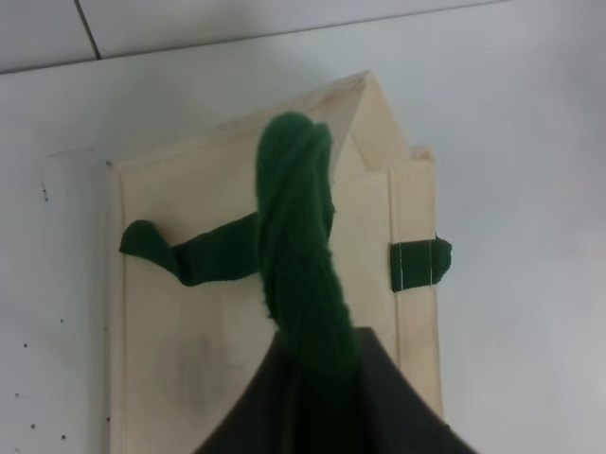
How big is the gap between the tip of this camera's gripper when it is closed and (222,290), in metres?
0.322

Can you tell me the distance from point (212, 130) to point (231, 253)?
11.6 centimetres

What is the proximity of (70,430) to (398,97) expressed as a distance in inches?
14.91

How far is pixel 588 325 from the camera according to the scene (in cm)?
50.0

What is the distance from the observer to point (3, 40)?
0.449 metres

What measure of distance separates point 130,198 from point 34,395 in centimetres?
16.3

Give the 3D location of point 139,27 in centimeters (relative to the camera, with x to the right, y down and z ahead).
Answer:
(-13.8, -16.6, 47.3)

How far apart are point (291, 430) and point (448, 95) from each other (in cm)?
47.9

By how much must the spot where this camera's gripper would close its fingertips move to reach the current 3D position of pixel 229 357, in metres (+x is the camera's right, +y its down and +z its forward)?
(-0.063, 0.066, 0.312)

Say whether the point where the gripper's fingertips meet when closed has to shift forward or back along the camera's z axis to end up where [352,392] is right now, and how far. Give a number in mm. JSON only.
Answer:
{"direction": "back", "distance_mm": 24}

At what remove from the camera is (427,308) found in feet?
1.549

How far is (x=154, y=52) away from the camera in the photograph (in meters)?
0.491

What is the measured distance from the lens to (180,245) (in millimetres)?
424

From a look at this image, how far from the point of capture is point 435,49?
527 mm

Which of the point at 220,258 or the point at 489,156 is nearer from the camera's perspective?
the point at 220,258

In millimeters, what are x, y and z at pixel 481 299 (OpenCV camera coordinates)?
(147, 59, 491)

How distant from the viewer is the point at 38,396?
42.9cm

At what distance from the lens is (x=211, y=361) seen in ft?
1.430

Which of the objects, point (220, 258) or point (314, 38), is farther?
point (314, 38)

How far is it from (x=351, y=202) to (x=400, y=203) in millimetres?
45

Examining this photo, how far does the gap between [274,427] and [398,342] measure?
1.255ft

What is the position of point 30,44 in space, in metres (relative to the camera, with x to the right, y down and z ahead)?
(-0.220, -0.147, 0.460)

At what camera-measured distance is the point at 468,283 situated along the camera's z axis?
49.1cm

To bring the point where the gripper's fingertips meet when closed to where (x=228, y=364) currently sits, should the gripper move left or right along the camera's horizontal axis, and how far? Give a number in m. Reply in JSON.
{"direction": "left", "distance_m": 0.064}
